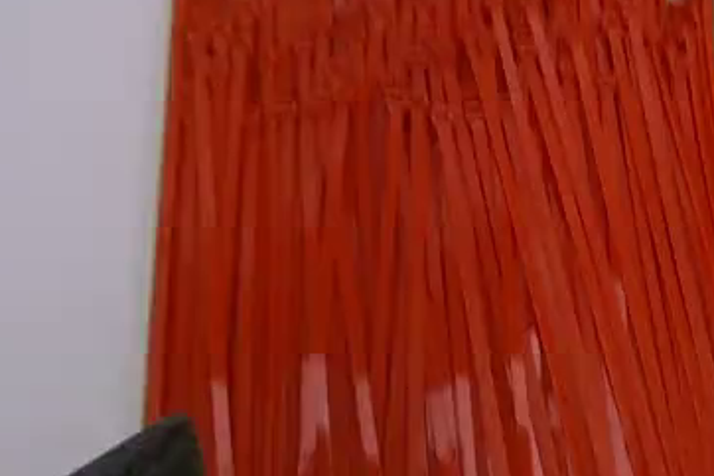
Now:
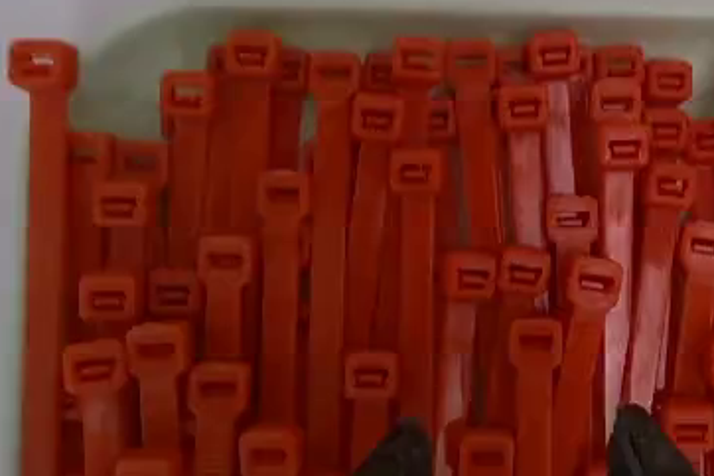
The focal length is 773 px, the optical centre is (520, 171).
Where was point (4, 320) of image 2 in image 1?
[156, 41]
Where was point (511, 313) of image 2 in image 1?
[351, 26]
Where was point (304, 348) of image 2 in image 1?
[272, 41]
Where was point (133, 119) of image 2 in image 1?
out of view
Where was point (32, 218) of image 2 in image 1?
out of view
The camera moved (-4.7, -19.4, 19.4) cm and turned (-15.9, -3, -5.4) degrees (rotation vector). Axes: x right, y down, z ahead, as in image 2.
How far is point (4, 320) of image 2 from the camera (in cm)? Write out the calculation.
In image 1: (156, 41)
Lens distortion: small
Corrected for the turn = (156, 41) rotated by (15.9, 3, 5.4) degrees = (197, -226)
Disparity in y = -226 - 320 = -546 px
Pixels from centre = -226 - 171 = -397 px
Depth = (focal length × move down - pixels from centre × move ahead) / disparity = (773 × (-19.4) - (-397) × 19.4) / (-546) = (-14996.2 - (-7701.8)) / (-546) = -7294.4 / (-546) = 13.4 cm
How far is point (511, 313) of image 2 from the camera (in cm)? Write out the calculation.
In image 1: (351, 26)
Lens distortion: small
Corrected for the turn = (351, 26) rotated by (15.9, 3, 5.4) degrees = (405, -227)
Disparity in y = -227 - 313 = -540 px
Pixels from centre = -227 - 171 = -398 px
Depth = (focal length × move down - pixels from centre × move ahead) / disparity = (773 × (-19.4) - (-398) × 19.4) / (-540) = (-14996.2 - (-7721.2)) / (-540) = -7275 / (-540) = 13.5 cm
